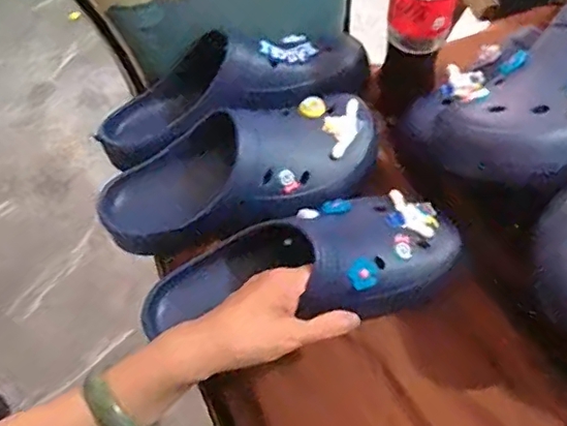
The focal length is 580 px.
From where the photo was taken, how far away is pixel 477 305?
19.40 inches

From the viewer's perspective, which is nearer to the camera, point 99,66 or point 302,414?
point 302,414

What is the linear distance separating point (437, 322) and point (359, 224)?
0.353 ft

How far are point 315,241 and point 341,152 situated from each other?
0.408 feet

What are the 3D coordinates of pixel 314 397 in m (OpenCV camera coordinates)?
(0.027, 0.156, 0.495)

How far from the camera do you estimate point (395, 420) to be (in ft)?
1.60

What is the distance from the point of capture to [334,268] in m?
0.46

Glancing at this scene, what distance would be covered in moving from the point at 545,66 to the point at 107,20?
0.41 metres

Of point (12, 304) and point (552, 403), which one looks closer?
point (552, 403)

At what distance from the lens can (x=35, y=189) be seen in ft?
4.39

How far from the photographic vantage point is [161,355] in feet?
1.41

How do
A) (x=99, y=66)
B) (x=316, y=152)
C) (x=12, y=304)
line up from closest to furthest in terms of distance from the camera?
(x=316, y=152)
(x=12, y=304)
(x=99, y=66)

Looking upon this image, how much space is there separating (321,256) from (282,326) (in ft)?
0.20

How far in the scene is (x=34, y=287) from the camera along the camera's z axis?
1.22 meters

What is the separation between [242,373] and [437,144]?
0.862 ft

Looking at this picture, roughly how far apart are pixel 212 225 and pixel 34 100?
1.14 m

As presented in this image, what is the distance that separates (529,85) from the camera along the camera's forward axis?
478 millimetres

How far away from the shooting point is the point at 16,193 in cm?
133.3

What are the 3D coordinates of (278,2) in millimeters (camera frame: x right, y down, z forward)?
(-5, -246, 682)

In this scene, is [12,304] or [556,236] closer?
[556,236]

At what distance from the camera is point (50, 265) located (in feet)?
4.09

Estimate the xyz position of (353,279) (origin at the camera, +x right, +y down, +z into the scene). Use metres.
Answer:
(0.057, 0.053, 0.462)

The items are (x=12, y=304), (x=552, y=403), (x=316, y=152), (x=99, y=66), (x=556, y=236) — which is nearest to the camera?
(x=556, y=236)
